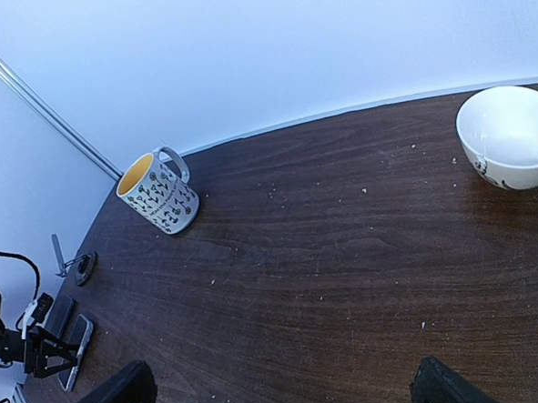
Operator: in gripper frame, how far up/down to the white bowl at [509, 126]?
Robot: 7.2 cm up.
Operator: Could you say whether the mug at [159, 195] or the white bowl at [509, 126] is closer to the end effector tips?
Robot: The white bowl.
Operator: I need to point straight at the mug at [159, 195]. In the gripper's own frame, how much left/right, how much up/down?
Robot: 18.2 cm left / 6.1 cm down.
